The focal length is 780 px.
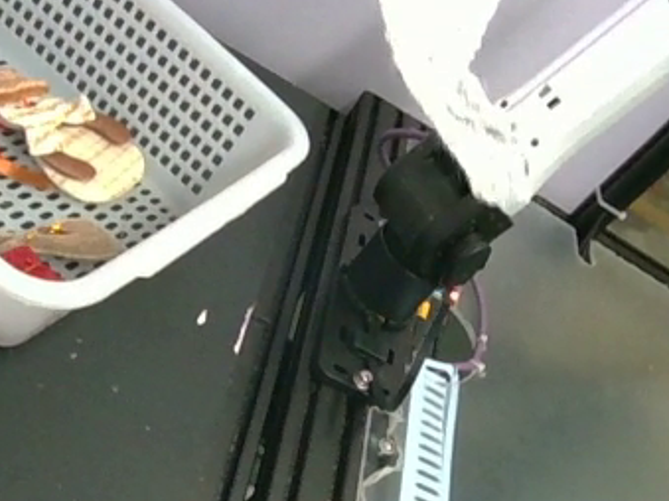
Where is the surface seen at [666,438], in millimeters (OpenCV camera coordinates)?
(308, 175, 704)

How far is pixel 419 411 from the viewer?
0.557 m

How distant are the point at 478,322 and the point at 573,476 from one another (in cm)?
14.9

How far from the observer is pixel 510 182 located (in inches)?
19.14

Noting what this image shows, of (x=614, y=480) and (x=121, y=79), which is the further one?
(x=614, y=480)

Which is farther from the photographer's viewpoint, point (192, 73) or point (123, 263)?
point (192, 73)

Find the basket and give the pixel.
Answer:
(204, 196)

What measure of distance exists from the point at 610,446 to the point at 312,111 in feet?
1.381

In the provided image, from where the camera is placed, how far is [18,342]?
16.61 inches

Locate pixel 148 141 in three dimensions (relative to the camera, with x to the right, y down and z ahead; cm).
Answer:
(-13.4, -7.9, 56.7)

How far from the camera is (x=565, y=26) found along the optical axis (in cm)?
74.9

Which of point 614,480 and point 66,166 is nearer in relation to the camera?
point 66,166

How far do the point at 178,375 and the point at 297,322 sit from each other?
0.113m

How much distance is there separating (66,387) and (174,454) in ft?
0.234

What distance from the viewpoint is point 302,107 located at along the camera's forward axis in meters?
0.777

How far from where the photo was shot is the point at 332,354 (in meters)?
0.537

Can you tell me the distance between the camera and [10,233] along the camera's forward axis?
1.532ft

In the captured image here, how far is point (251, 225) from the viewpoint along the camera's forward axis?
23.69 inches
